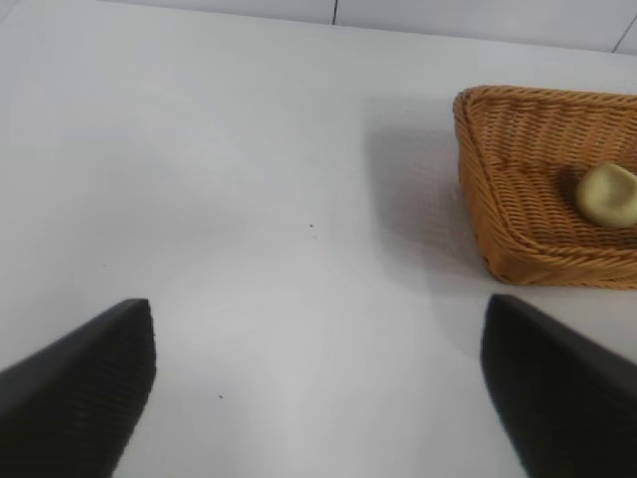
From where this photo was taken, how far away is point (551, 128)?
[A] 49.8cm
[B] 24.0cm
A
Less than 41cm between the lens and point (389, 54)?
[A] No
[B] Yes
A
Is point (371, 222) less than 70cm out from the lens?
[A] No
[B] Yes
B
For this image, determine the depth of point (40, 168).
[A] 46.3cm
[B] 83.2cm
A
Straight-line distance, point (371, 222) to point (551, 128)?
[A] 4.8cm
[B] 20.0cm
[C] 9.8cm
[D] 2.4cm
B
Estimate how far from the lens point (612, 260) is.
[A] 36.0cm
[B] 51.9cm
A
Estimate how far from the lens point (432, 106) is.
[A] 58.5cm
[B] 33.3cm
A
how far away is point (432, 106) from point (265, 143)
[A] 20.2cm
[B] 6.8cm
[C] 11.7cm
A
